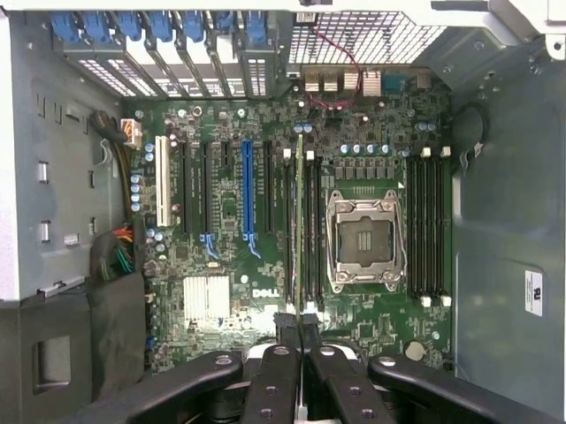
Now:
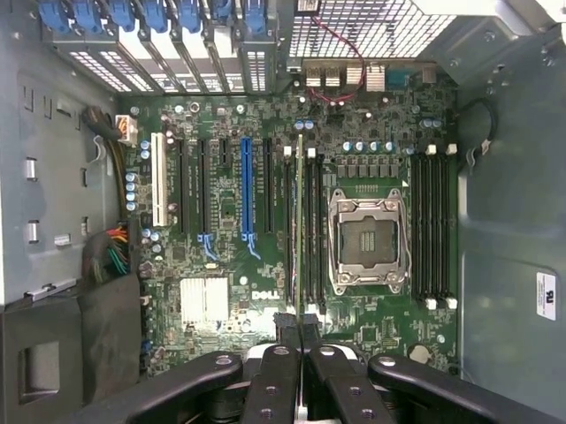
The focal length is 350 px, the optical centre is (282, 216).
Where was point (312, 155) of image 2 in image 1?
[311, 157]
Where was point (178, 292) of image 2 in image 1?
[181, 290]
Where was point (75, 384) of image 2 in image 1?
[85, 377]
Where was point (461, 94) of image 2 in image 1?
[454, 98]
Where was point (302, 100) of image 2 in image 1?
[301, 104]
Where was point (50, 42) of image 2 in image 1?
[61, 51]
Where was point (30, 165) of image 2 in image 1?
[42, 168]
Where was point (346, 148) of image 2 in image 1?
[343, 151]
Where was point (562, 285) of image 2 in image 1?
[548, 283]
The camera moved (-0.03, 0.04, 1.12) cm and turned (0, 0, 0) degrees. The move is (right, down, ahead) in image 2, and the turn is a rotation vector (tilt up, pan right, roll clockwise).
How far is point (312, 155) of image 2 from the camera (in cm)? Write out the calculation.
In image 1: (311, 157)
Lens distortion: small
With the camera's turn undone = (311, 157) rotated by (0, 0, 0) degrees = (311, 157)
Parallax in y = 157 - 155 = 2 px, too small to triangulate
Depth ~ 31.7 cm
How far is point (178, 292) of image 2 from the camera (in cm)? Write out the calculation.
In image 1: (181, 290)
Lens distortion: small
With the camera's turn undone = (181, 290) rotated by (0, 0, 0) degrees = (181, 290)
Parallax in x = 181 - 178 = 3 px, too small to triangulate
Depth ~ 33.5 cm
